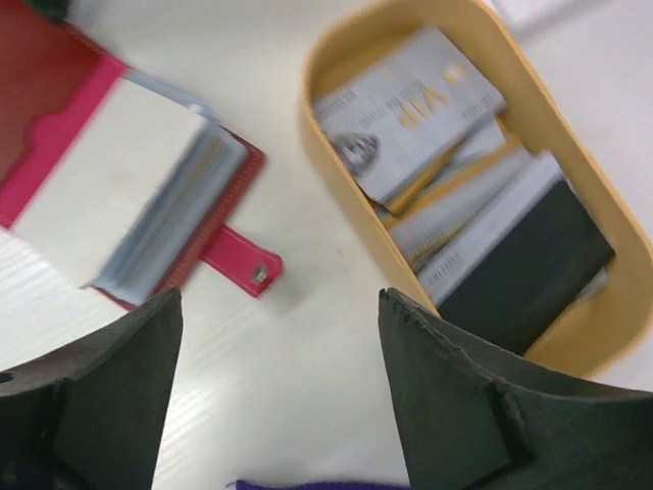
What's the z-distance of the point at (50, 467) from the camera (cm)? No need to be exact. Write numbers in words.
Six centimetres
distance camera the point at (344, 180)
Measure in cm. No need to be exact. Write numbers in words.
Twenty centimetres
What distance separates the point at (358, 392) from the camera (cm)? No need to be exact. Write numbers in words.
Twenty-two centimetres
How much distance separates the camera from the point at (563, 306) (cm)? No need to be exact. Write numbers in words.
Twenty-two centimetres
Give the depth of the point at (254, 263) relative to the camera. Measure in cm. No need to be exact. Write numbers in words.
Twenty-two centimetres
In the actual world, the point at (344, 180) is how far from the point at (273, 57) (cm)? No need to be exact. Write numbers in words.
Nine centimetres
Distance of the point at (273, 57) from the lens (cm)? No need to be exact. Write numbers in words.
Twenty-four centimetres
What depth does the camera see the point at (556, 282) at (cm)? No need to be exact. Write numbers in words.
Twenty-two centimetres
